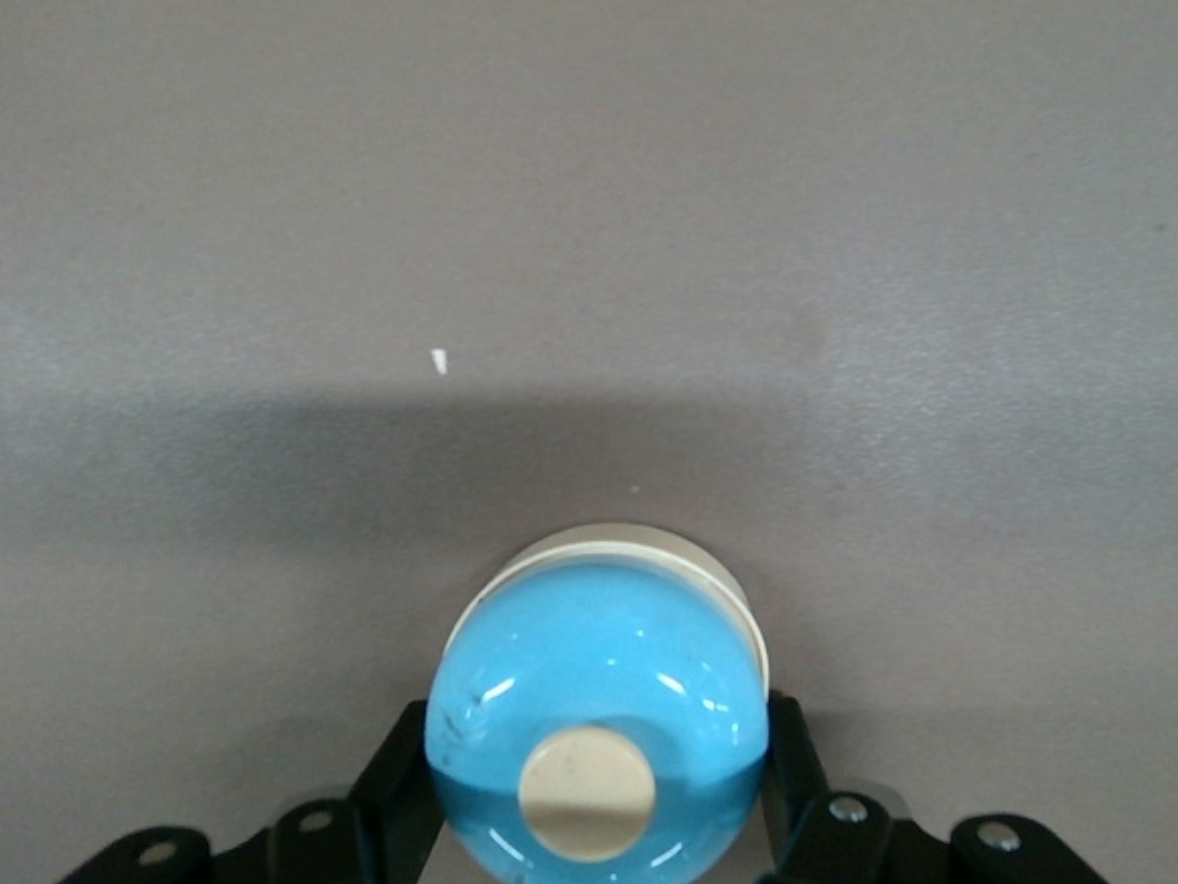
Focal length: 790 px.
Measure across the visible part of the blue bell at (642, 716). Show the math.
Physical size ≈ 5.2 cm
Endpoints: (428, 716), (765, 716)
Apparent size = 765 - 428 = 337 px
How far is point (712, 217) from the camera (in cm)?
15.1
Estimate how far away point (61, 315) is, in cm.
15.6
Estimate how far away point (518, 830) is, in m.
0.116
